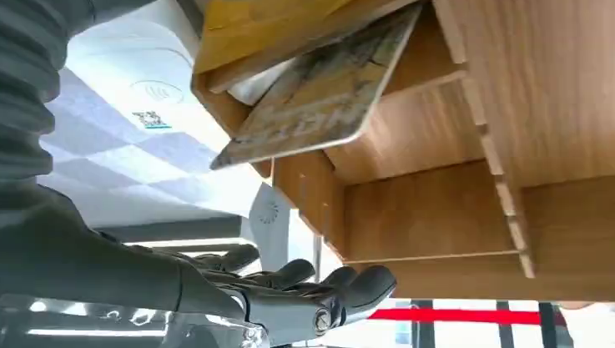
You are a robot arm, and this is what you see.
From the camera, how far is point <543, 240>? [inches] roughly 7.2 in
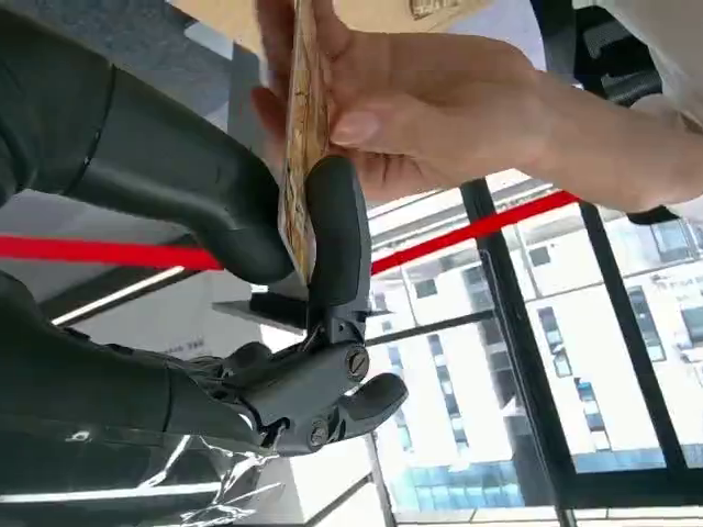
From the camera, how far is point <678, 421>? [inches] roughly 96.8 in
